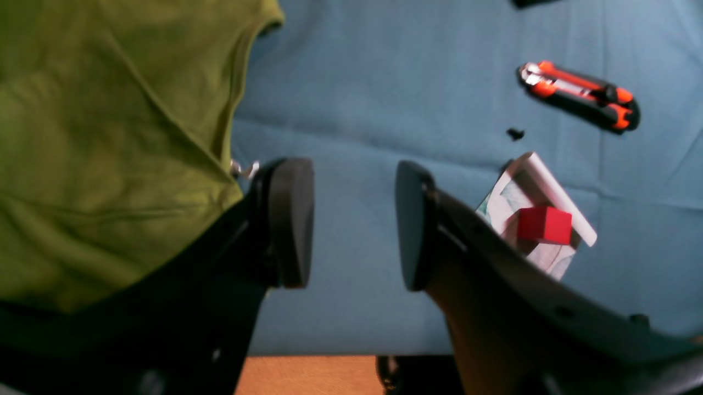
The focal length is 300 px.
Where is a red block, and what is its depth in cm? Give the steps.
Location: (542, 221)
Edges: (543, 242), (546, 206)
Size in the image = √((546 − 543)² + (242 − 206)²) = 36 px
Physical size ≈ 3.2 cm
Distance = focal length × physical size ÷ size in the image = 300 × 3.2 ÷ 36 = 26.7 cm
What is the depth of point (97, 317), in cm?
5.1
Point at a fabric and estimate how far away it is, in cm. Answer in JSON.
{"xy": [123, 69], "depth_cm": 19.7}
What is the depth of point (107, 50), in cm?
19.5
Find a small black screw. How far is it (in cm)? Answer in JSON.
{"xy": [516, 133], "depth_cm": 29.8}
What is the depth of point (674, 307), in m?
0.351
